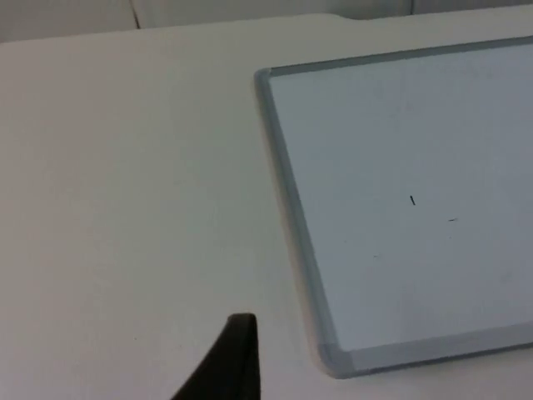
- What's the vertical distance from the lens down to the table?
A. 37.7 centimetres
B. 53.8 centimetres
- A
